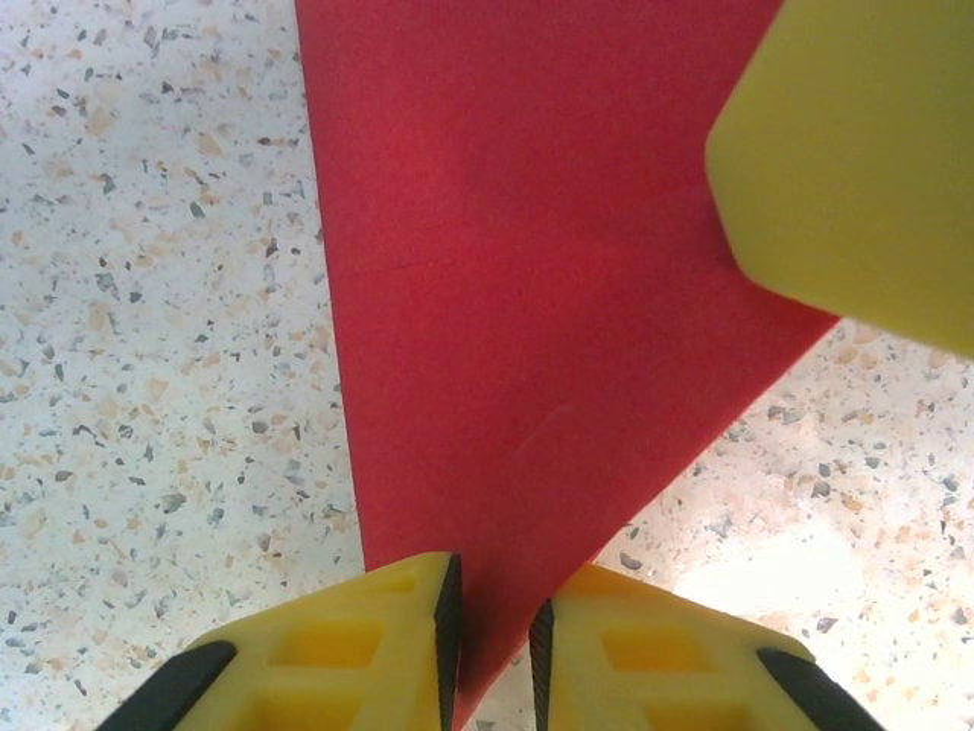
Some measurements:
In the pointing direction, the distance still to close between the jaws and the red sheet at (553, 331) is 23 millimeters.
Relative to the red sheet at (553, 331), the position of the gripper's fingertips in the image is lower.
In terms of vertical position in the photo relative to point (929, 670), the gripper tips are further up.
